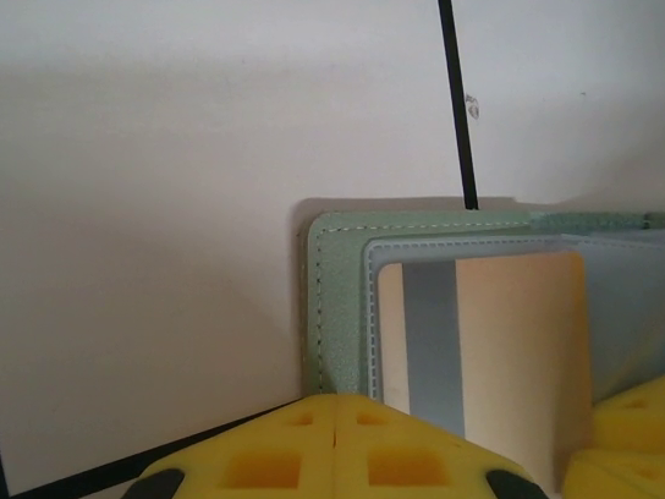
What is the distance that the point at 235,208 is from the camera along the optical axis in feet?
0.29

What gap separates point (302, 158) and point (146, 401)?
0.170 ft

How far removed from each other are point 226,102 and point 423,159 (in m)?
0.04

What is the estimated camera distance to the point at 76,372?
0.08 m

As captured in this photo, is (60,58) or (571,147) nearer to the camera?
(60,58)

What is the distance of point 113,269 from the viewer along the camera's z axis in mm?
79

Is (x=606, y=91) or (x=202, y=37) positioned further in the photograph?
(x=606, y=91)

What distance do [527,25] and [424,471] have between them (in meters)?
0.11

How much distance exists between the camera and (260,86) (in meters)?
0.09

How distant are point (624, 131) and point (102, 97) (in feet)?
0.45

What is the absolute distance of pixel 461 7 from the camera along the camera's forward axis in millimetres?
111

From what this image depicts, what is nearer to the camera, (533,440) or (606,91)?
(533,440)

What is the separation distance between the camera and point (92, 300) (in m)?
0.08

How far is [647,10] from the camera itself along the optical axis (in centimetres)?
14.3

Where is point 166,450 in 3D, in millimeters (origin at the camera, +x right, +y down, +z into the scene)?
(-29, 35, 83)

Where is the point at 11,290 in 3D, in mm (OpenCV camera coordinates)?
(-49, 6, 72)

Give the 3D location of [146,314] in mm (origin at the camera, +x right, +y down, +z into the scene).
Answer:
(-31, 11, 81)

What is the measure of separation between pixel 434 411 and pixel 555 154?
73 millimetres

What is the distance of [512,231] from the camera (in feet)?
0.37

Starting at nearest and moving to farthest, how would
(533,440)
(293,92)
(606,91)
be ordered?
(293,92)
(533,440)
(606,91)

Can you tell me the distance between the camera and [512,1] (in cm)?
11.8

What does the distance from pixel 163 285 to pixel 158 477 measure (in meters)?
0.03

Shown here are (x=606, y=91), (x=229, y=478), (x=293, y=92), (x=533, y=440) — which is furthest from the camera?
(x=606, y=91)
